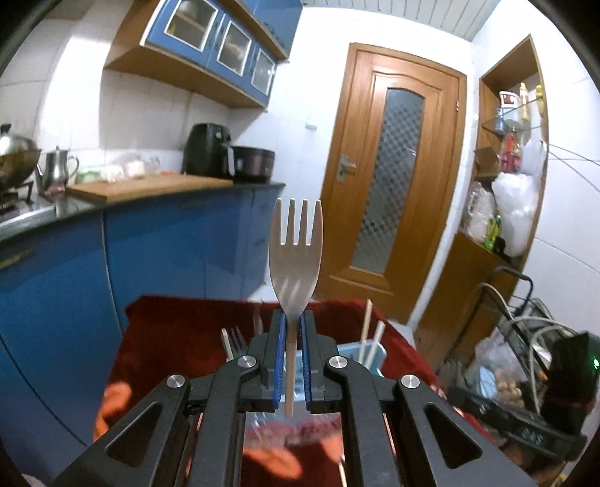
| estimated depth of the surface at (421, 156) | 4.0 ft. |
| distance the surface at (447, 209) to the surface at (421, 156) | 1.3 ft. |
| the surface at (384, 386) camera range | 0.2 ft. |
| camera depth of the surface at (447, 209) | 4.1 ft. |
| depth reading for the surface at (345, 233) | 5.0 ft. |
| real distance the surface at (279, 94) to the surface at (384, 386) | 5.7 ft. |
| the surface at (240, 143) minus the surface at (266, 375) depth | 4.7 ft. |
| distance from the surface at (240, 143) to the surface at (345, 233) | 3.3 ft. |
